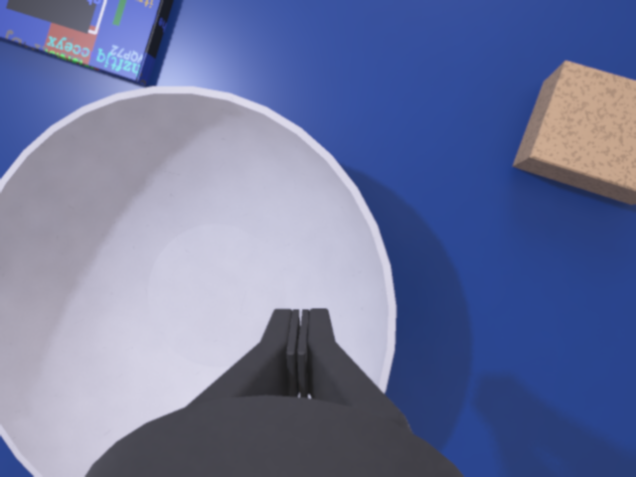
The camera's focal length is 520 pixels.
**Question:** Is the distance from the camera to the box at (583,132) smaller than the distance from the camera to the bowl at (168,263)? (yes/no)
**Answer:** Yes.

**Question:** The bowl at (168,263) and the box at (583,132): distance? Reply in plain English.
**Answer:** I'd say 21.8 cm.

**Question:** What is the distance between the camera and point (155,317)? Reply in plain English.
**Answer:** About 29.0 cm.

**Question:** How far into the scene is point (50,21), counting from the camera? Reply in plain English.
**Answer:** Somewhere near 28.8 cm.

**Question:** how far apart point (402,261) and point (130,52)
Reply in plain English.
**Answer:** Roughly 18.6 cm.

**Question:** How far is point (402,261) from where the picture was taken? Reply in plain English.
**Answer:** The camera is 27.4 cm from point (402,261).

